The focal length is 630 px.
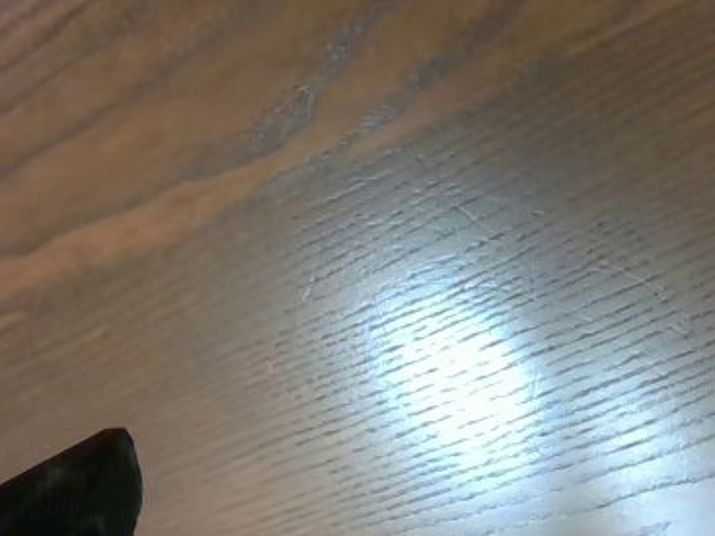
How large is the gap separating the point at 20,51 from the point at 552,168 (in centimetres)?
17.4

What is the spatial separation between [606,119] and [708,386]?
10.3 cm

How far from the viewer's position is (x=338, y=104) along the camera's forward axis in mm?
199

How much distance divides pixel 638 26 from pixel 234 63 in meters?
0.122

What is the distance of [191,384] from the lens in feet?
0.840

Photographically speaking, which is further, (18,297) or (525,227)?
(18,297)

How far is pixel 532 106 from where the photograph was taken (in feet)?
0.609

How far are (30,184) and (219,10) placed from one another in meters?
0.095

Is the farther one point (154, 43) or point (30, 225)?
point (30, 225)

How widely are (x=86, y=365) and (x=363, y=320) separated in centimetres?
11.3

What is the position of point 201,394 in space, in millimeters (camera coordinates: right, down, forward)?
(-59, 49, 257)

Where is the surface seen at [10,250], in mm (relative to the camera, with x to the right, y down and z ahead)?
(-125, -7, 248)

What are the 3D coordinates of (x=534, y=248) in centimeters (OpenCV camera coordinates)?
(5.9, -0.6, 20.4)

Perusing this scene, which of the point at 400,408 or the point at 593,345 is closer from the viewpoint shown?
the point at 593,345

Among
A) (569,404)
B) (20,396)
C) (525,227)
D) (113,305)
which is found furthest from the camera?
(20,396)

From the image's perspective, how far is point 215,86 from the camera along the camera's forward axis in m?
0.206

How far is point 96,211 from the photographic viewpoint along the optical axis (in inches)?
9.21

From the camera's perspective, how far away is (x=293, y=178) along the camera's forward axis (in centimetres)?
21.2

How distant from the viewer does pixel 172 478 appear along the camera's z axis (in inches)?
10.93

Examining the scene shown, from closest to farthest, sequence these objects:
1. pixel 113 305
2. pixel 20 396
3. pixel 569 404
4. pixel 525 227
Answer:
pixel 525 227 → pixel 569 404 → pixel 113 305 → pixel 20 396

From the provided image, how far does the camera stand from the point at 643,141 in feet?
0.598

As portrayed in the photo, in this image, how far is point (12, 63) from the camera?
0.717ft

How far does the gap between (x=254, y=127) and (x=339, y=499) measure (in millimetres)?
153
